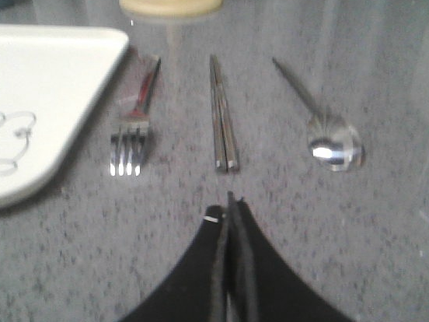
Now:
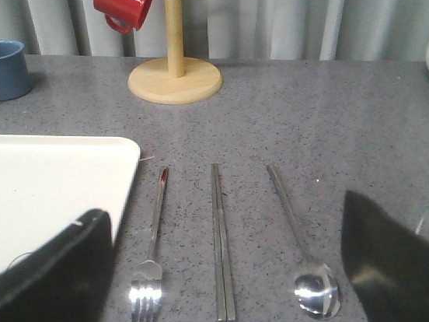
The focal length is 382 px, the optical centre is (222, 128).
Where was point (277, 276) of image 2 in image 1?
[287, 136]
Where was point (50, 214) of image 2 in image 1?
[22, 86]
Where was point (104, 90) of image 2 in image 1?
[93, 6]
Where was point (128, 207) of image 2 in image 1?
[113, 84]
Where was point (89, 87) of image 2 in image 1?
[77, 4]
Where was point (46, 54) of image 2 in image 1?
out of view
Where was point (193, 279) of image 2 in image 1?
[187, 137]
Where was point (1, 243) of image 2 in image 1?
out of view
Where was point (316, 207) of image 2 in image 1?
[330, 86]
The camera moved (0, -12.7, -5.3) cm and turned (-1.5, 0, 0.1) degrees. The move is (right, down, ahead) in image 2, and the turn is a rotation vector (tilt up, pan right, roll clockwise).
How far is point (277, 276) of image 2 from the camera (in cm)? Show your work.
In image 1: (287, 136)
Lens distortion: small
With the camera's turn undone = (287, 136) rotated by (1.5, 0, -0.1) degrees = (287, 126)
Shift in y = 126 - 276 = -150 px
Pixels from centre = 126 - 128 = -2 px
Depth = (focal length × move down - pixels from centre × move ahead) / shift = (382 × (-12.7) - (-2) × (-5.3)) / (-150) = (-4851.4 - 10.6) / (-150) = -4862 / (-150) = 32.4 cm
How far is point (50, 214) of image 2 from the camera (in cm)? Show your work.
In image 1: (22, 86)
Lens distortion: small
With the camera's turn undone = (22, 86) rotated by (1.5, 0, -0.1) degrees = (21, 76)
Shift in y = 76 - 214 = -138 px
Pixels from centre = 76 - 128 = -52 px
Depth = (focal length × move down - pixels from centre × move ahead) / shift = (382 × (-12.7) - (-52) × (-5.3)) / (-138) = (-4851.4 - 275.6) / (-138) = -5127 / (-138) = 37.2 cm
